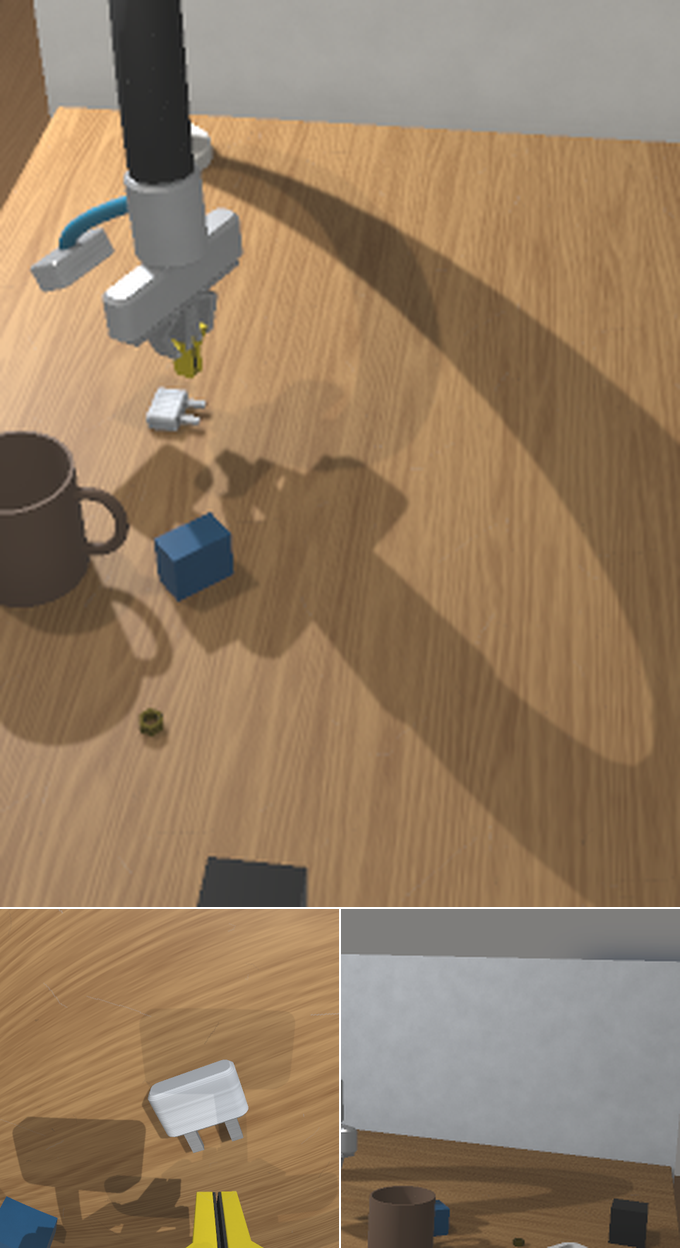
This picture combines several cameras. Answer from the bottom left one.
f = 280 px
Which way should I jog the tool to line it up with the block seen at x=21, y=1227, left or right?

left

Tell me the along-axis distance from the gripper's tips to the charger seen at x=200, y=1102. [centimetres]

~3.7 cm

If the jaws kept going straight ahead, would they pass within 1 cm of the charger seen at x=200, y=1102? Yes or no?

no

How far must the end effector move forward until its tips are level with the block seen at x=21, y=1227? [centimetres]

~3.8 cm

